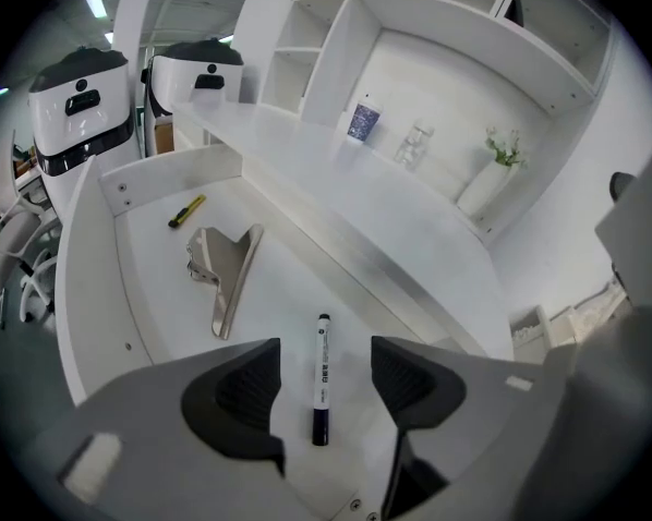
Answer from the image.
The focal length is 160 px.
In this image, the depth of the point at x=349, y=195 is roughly 17.6 cm.
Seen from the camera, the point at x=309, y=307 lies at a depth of 21.4 cm.
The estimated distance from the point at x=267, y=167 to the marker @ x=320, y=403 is 25.0 cm.
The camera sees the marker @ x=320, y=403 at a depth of 12.8 cm.
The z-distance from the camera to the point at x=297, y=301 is 21.4 cm.
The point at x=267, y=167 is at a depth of 16.2 cm.
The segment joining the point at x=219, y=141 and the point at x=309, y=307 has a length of 37.6 cm.
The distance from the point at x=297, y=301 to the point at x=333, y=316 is 5.3 cm.
